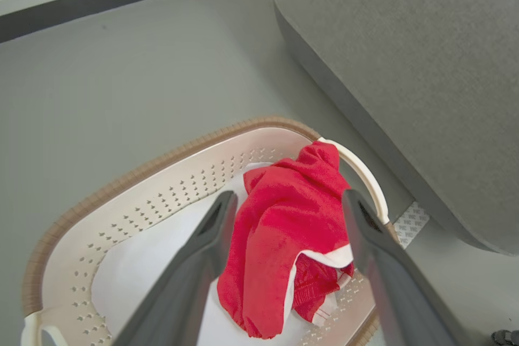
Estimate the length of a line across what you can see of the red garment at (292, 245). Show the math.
Physical span ≈ 18.3 cm
Edge pixels: (270, 337), (318, 142)
Apparent span = √((318 - 270)² + (337 - 142)²) = 201 px
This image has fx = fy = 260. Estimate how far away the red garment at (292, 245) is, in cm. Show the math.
Distance = focal length · physical span / apparent span = 260 · 18.3 / 201 = 23.7 cm
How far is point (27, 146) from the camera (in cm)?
35.4
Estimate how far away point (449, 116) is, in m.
0.287
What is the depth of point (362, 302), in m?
0.259
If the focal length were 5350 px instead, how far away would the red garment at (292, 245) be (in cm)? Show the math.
Distance = focal length · physical span / apparent span = 5350 · 18.3 / 201 = 487.1 cm
